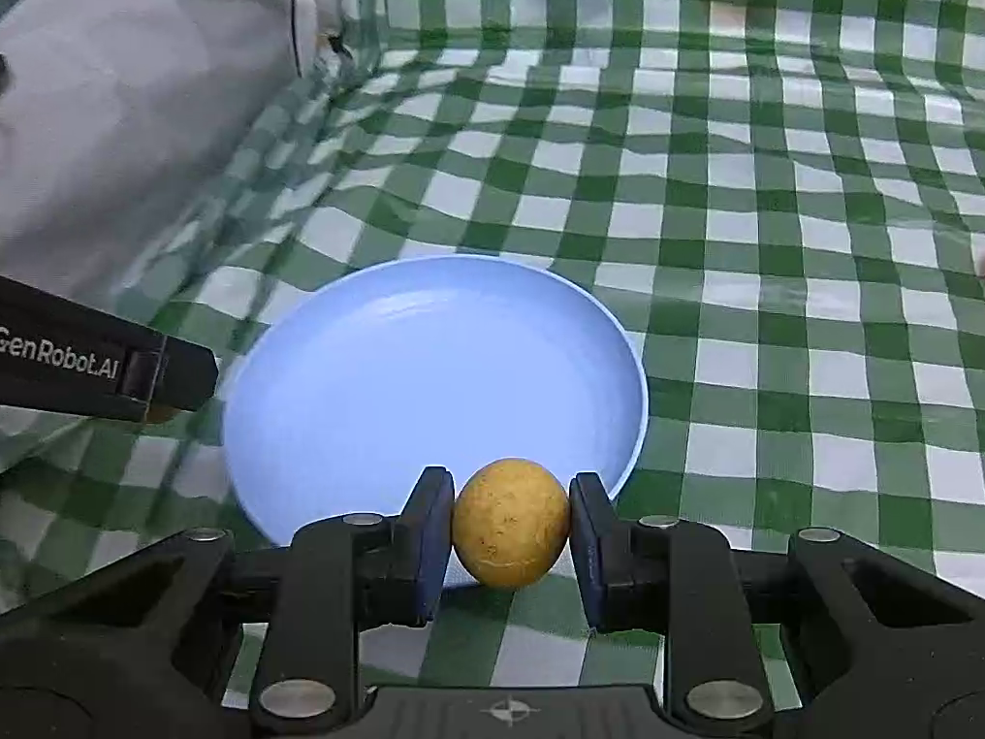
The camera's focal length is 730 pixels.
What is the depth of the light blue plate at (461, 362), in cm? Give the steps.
Actual size ~ 19.8 cm
Edge pixels: (224, 418), (639, 358)
Size in pixels = sqrt((639 - 224)**2 + (418 - 358)**2) = 419 px
Distance = focal length * actual size / size in pixels = 730 * 19.8 / 419 = 34.5 cm
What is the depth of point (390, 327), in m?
0.385
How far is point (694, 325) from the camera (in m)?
0.382
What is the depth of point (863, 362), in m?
0.351
